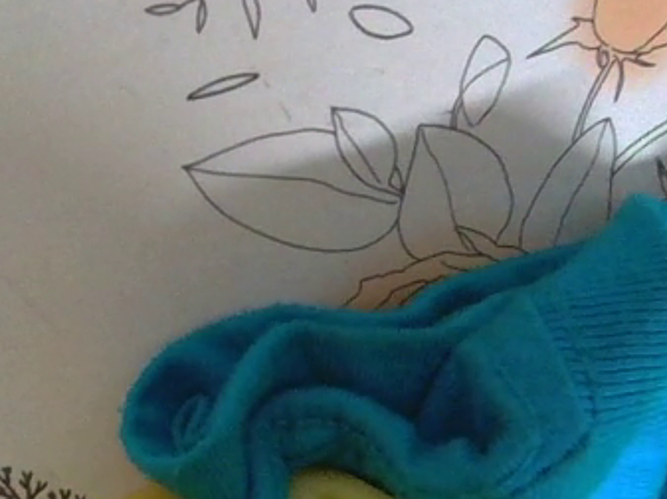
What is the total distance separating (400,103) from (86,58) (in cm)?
3.5

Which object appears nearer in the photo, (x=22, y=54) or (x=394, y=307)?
(x=22, y=54)

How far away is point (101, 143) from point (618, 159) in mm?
64

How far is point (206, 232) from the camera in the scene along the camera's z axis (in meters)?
0.09

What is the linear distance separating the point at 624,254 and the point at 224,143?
1.78 inches

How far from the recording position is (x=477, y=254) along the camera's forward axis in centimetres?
9.8

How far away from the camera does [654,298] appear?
3.31 inches

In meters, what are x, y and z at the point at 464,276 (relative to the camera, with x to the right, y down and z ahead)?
(0.015, 0.003, 0.095)

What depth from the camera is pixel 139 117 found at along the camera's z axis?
0.258ft

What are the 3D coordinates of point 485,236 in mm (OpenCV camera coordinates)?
(18, -2, 98)

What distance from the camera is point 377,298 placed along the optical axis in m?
0.10

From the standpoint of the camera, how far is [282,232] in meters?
0.09

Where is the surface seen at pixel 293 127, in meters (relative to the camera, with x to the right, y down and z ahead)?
(-0.004, -0.013, 0.085)

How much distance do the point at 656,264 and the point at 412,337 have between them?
2.7 cm

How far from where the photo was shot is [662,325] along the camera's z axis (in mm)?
83

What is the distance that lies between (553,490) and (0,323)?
0.195 ft

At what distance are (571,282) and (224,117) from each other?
42mm

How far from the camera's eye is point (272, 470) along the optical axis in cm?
8.0

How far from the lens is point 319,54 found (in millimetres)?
84
